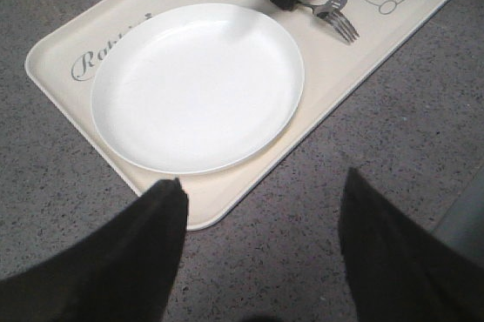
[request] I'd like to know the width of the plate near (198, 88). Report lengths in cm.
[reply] About 18.0 cm.
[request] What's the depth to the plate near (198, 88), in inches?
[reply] About 15.0 in.
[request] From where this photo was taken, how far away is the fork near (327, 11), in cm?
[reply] About 40.2 cm.
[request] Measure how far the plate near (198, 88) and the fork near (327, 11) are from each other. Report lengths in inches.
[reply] About 5.6 in.
